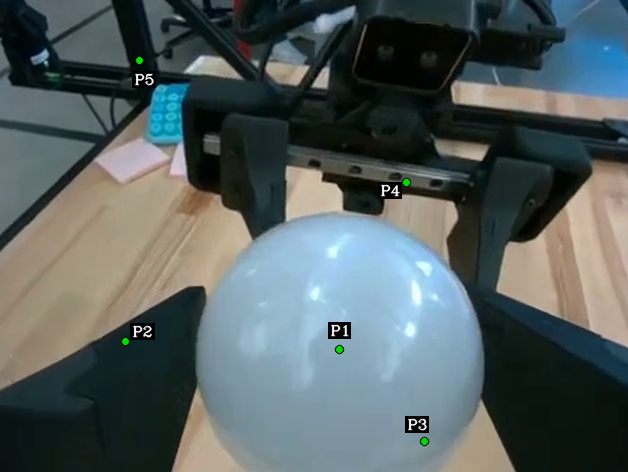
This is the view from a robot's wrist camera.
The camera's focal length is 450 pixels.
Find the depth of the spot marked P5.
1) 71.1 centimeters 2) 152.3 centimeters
1
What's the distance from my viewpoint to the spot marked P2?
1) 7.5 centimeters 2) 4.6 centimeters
1
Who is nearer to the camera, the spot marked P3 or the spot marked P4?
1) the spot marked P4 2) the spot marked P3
2
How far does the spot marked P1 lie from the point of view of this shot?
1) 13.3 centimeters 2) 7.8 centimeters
2
